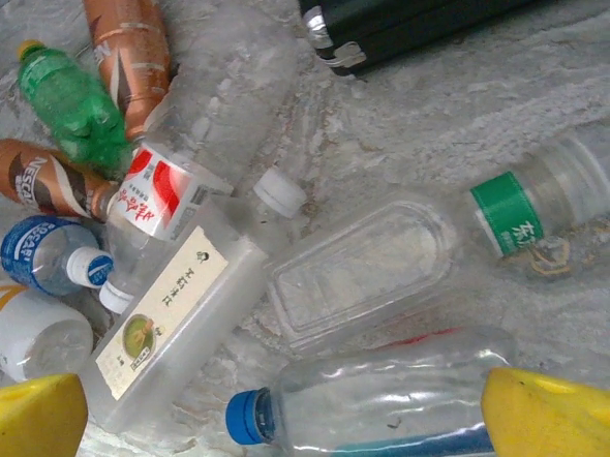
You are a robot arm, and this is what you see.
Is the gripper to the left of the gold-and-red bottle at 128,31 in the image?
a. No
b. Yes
a.
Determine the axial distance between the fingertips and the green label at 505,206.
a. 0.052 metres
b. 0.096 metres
b.
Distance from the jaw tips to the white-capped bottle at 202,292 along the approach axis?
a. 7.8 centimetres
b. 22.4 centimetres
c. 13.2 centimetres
c.
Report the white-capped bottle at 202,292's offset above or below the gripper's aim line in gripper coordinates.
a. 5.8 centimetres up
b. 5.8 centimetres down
b.
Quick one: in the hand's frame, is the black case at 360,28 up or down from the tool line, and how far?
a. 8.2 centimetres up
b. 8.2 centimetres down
a.
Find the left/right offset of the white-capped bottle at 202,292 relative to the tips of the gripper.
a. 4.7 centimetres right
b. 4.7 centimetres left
b.
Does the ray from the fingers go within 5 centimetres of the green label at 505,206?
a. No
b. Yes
a.
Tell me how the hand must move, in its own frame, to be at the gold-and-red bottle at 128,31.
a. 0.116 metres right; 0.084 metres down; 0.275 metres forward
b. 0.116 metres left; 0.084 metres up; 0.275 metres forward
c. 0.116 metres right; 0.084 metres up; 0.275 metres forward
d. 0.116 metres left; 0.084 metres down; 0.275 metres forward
b.
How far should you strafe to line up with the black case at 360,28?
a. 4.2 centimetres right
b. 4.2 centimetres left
a.
